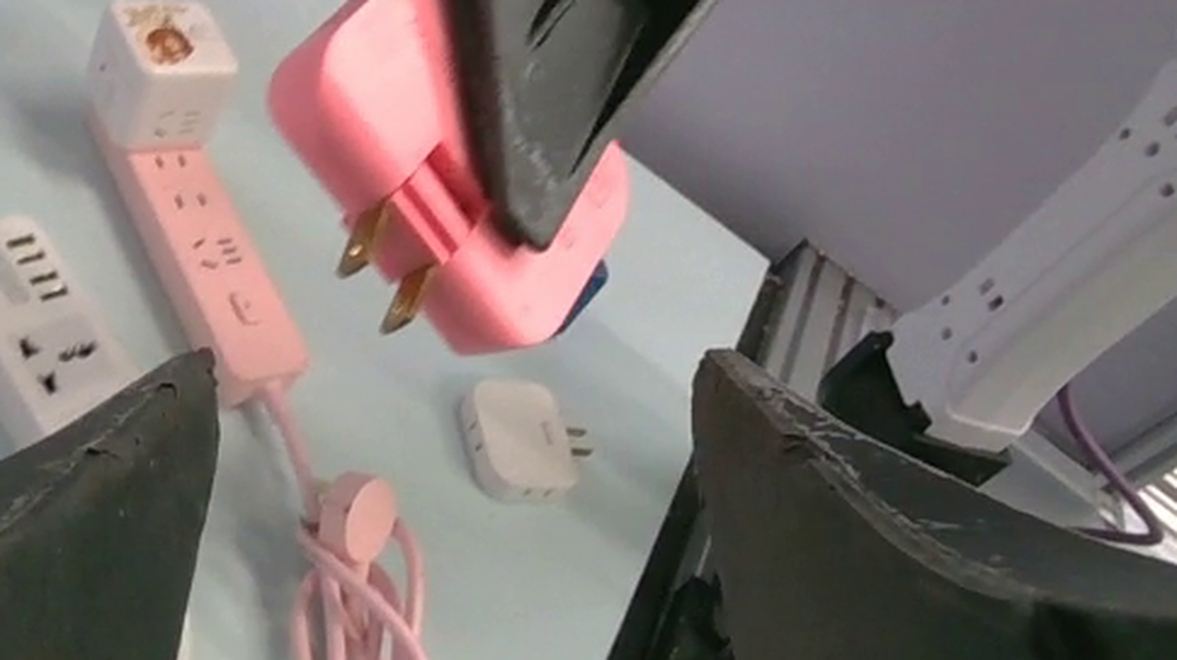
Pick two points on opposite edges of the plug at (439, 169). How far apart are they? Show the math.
Real span ≈ 6.4 cm
Endpoints: (317, 32), (567, 313)
Apparent span = √((567 − 317)² + (313 − 32)²) = 376 px
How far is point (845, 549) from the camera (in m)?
0.087
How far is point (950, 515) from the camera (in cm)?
8.5
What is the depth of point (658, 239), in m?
0.768
